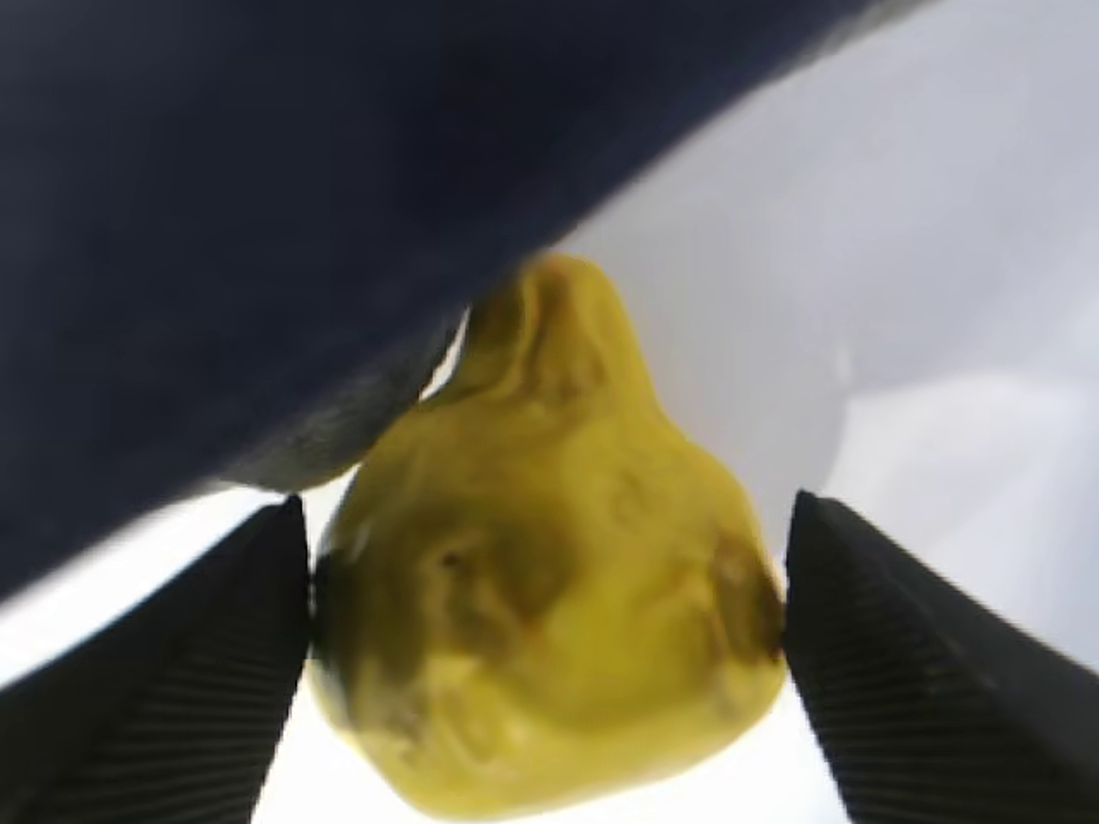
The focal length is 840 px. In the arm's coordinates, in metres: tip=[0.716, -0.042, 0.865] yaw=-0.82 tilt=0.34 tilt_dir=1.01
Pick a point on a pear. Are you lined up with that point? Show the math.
Pear: pixel (550, 653)
Going straight down, the gripper lands at: (545, 557)
Gap right in the image ≈ 0.002 m
Gap up in the image ≈ -0.007 m
Image right, in the arm's axes = (cos(yaw), sin(yaw)) = (cos(-0.82), sin(-0.82)) = (0.682, -0.731)
Image up, in the arm's axes = (-sin(yaw), cos(yaw)) = (0.731, 0.682)
Move = gap right * image right + gap up * image up = 0.002 * (0.682, -0.731) + (-0.007) * (0.731, 0.682) = (-0.004, -0.006) m
Goal = tip + move = (0.716, -0.042) + (-0.004, -0.006) = (0.712, -0.048) m
Distance to move = sqrt((-0.004)^2 + (-0.006)^2) = 0.007 m
Lined up (within 0.02 m)? 0.007 < 0.02, so yes
